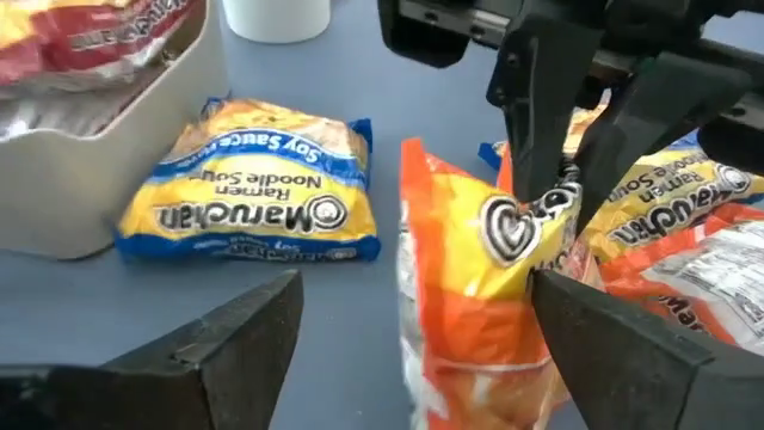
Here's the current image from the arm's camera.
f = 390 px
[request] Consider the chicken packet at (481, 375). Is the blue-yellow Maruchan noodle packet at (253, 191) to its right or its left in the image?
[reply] left
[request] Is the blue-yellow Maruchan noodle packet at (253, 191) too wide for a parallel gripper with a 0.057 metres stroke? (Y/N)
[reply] Y
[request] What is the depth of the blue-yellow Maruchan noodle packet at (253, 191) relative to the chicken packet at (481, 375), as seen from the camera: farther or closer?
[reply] farther
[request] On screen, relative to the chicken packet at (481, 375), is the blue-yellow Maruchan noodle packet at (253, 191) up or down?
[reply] up
